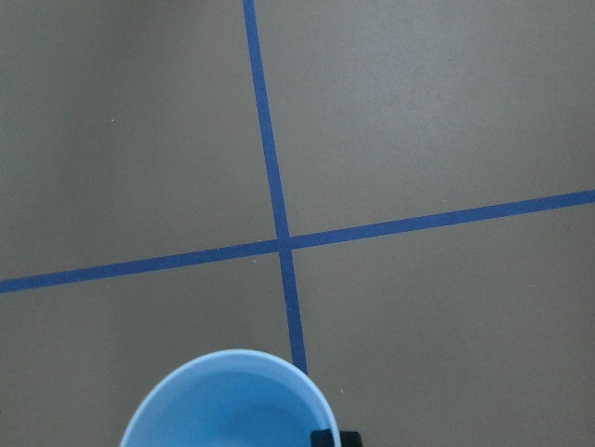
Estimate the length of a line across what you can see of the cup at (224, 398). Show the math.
Real size ≈ 7.7 cm
Edges: (145, 398), (323, 398)
Size in pixels = 323 − 145 = 178 px
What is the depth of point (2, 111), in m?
0.38
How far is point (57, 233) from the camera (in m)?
0.35
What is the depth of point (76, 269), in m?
0.34
